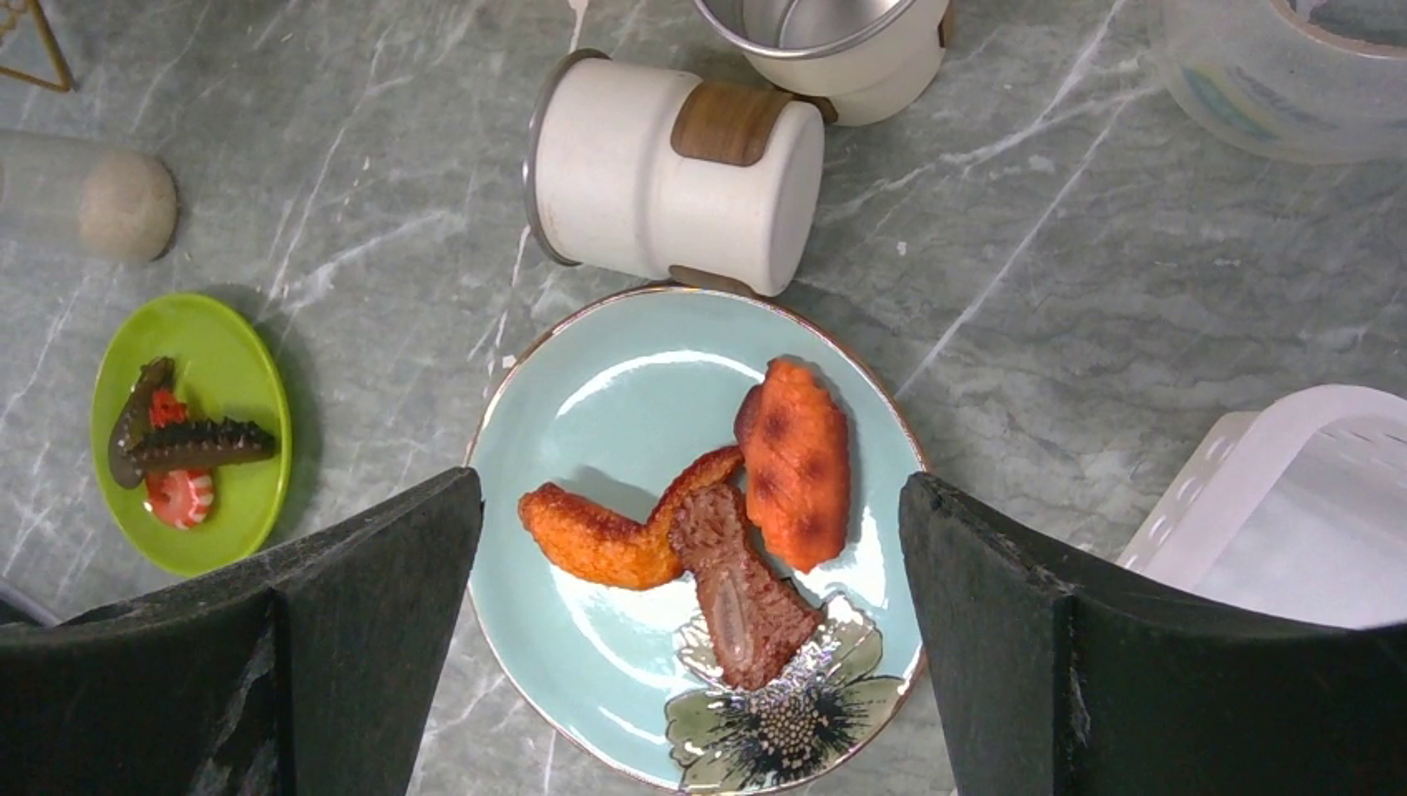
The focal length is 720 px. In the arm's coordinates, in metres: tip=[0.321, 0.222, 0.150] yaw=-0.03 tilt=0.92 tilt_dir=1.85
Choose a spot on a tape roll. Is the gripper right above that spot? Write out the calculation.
Tape roll: pixel (1281, 70)
Where the gripper would land: (818, 446)
Offset right in the image ≈ 0.130 m
Offset up in the image ≈ 0.106 m
Image right, in the arm's axes = (cos(yaw), sin(yaw)) = (cos(-0.03), sin(-0.03)) = (1.000, -0.030)
Image up, in the arm's axes = (-sin(yaw), cos(yaw)) = (0.030, 1.000)
Move = offset right * image right + offset up * image up = 0.130 * (1.000, -0.030) + 0.106 * (0.030, 1.000) = (0.133, 0.102) m
Target = tip + move = (0.321, 0.222) + (0.133, 0.102) = (0.454, 0.324) m
Distance to move = sqrt(0.133^2 + 0.102^2) = 0.168 m
Lined up (within 0.02 m)? 0.168 >= 0.02, so no
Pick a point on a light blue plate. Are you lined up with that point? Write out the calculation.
Light blue plate: pixel (613, 405)
Where the gripper would land: (818, 446)
Offset right in the image ≈ -0.089 m
Offset up in the image ≈ 0.013 m
Image right, in the arm's axes = (cos(yaw), sin(yaw)) = (cos(-0.03), sin(-0.03)) = (1.000, -0.030)
Image up, in the arm's axes = (-sin(yaw), cos(yaw)) = (0.030, 1.000)
Move = offset right * image right + offset up * image up = -0.089 * (1.000, -0.030) + 0.013 * (0.030, 1.000) = (-0.089, 0.016) m
Target = tip + move = (0.321, 0.222) + (-0.089, 0.016) = (0.232, 0.238) m
Distance to move = sqrt((-0.089)^2 + 0.016^2) = 0.090 m
Lined up (within 0.02 m)? 0.090 >= 0.02, so no
